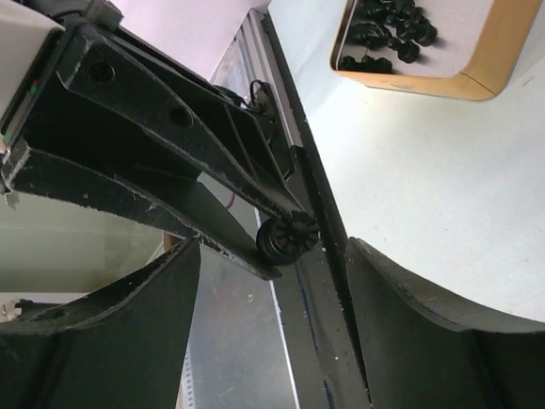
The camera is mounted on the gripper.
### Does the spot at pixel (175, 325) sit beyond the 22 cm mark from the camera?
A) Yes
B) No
B

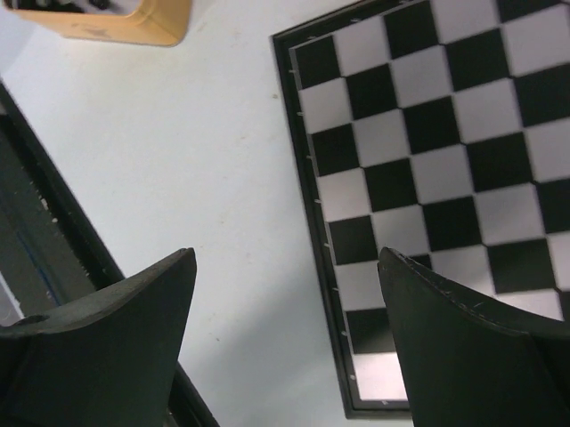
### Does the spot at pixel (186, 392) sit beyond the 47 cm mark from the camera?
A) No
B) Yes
A

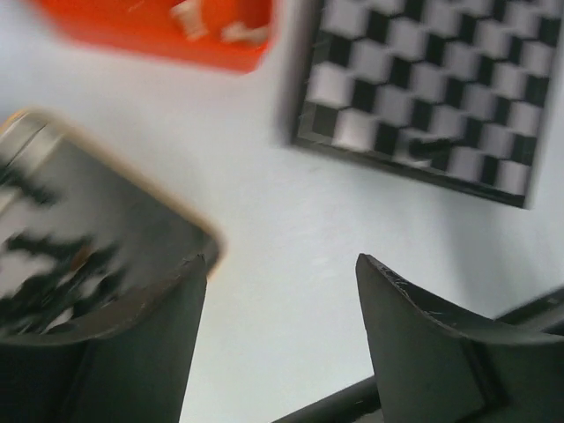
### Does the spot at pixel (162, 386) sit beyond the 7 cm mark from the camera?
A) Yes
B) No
A

